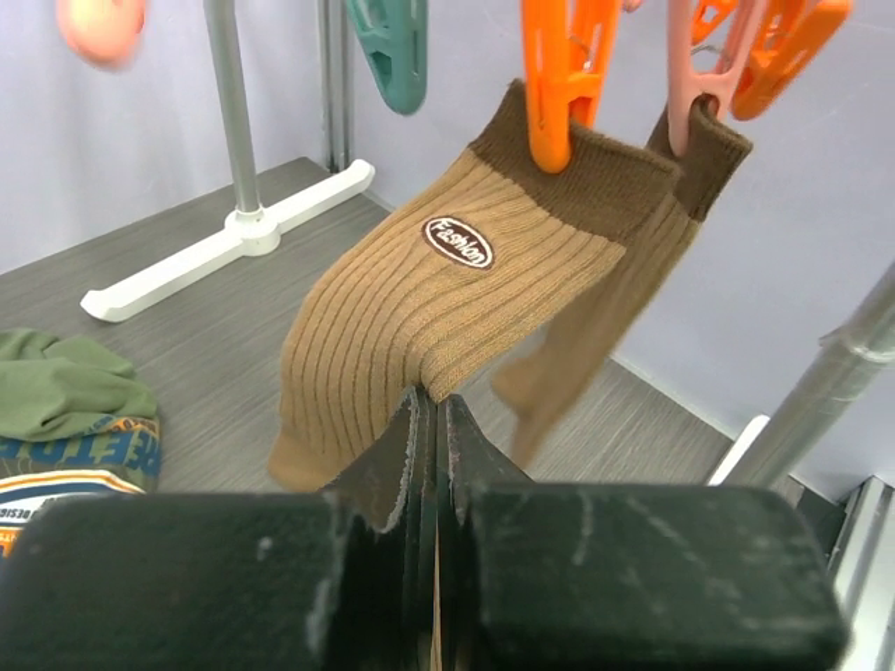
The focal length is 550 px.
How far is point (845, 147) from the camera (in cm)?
38.8
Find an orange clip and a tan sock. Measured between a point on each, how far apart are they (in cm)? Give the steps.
Orange clip: pixel (790, 38), depth: about 16.4 cm
Tan sock: pixel (485, 255), depth: about 15.4 cm
Offset across the image: about 11.5 cm
Depth offset = 16.4 - 15.4 = 1.0 cm
Straight-line distance = sqrt(offset across the image^2 + depth offset^2) = sqrt(11.5^2 + 1.0^2) = 11.5 cm
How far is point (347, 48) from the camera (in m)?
0.664
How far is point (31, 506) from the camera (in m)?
0.352
